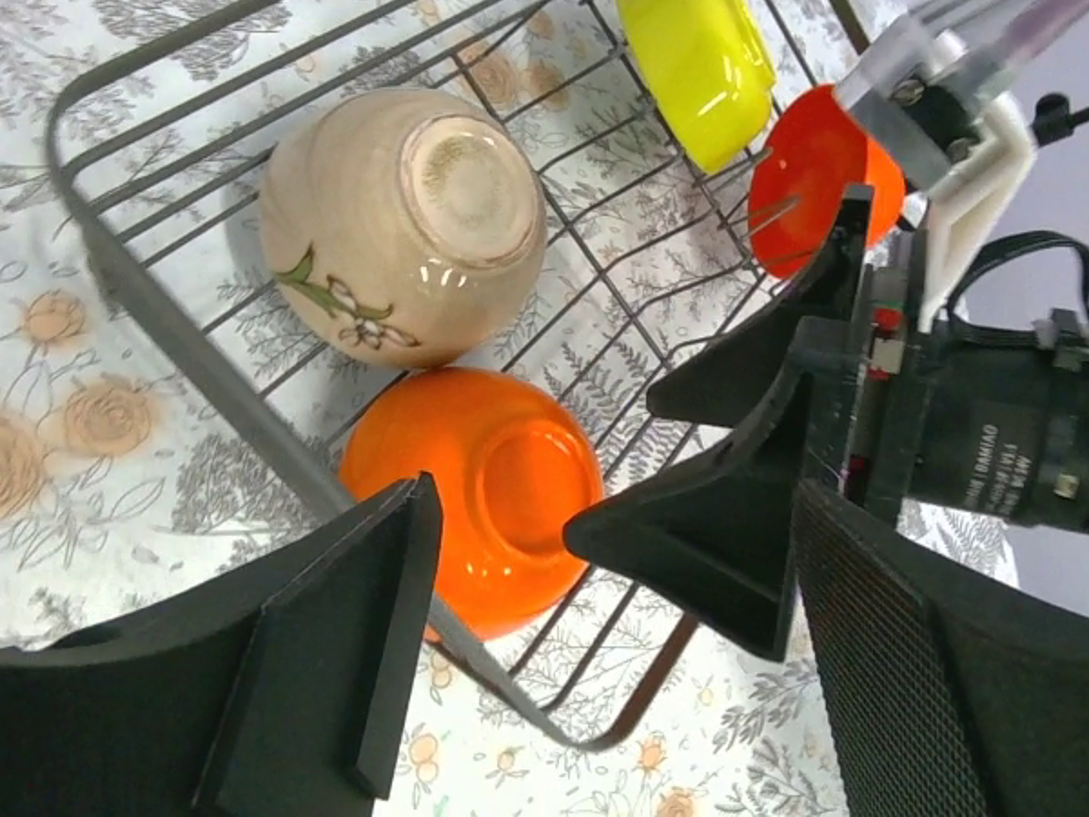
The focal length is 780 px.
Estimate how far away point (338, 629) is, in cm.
9.8
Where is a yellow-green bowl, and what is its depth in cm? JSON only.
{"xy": [697, 51], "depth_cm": 38.4}
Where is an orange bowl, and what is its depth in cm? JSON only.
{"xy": [474, 494], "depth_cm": 28.2}
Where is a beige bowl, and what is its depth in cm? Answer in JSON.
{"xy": [402, 222], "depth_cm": 27.3}
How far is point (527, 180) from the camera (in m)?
0.307
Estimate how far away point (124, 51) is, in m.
0.302
